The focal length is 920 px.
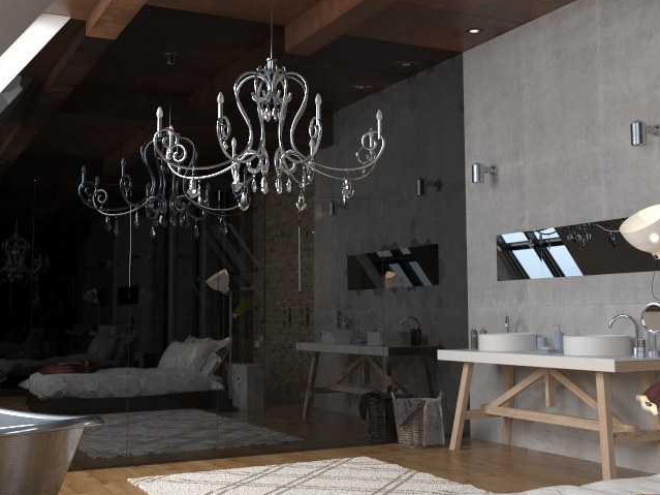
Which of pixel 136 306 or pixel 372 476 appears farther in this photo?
pixel 136 306

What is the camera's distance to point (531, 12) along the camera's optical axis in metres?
6.98

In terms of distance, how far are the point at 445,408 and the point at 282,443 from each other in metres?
1.49

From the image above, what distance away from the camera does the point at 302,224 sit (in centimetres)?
728

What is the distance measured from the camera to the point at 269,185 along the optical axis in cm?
719

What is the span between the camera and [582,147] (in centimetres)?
660

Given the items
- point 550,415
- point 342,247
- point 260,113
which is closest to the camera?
point 260,113

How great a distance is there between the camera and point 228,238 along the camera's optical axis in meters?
7.02

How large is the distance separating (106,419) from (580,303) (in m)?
3.47

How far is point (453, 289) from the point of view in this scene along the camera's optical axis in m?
7.85

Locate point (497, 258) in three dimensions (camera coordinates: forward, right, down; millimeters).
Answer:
(7506, 1382, 94)

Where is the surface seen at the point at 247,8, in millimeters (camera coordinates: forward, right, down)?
(6937, -624, -1806)

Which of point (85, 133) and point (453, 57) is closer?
point (85, 133)

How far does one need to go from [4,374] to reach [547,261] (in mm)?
3954

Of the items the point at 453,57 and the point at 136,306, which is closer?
the point at 136,306

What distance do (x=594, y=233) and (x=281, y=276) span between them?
2.40m

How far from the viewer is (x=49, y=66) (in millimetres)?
6540

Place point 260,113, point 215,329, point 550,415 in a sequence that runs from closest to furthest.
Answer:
1. point 260,113
2. point 550,415
3. point 215,329

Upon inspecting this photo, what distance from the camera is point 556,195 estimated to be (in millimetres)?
6848

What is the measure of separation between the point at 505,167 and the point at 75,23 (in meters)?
3.49

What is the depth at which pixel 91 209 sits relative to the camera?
21.6ft

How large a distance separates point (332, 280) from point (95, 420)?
3.31 meters

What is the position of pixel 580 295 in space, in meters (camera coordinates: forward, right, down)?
(6.57, 1.82, 0.35)
